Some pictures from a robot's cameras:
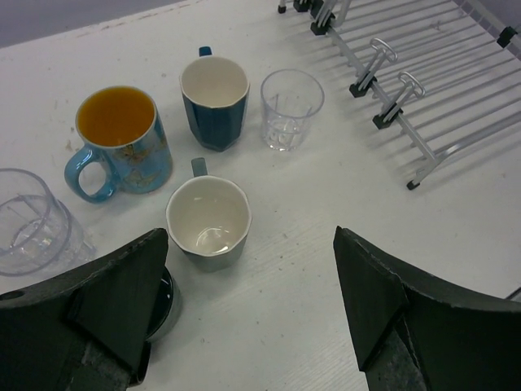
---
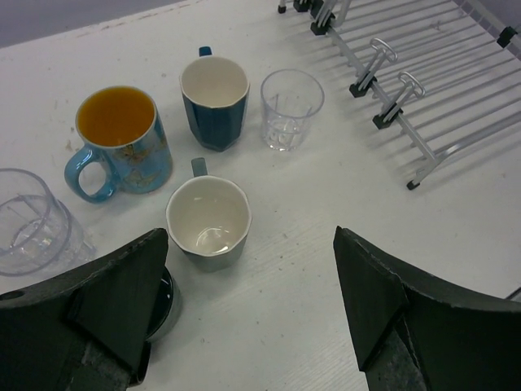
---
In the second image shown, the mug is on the left.
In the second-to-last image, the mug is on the left.
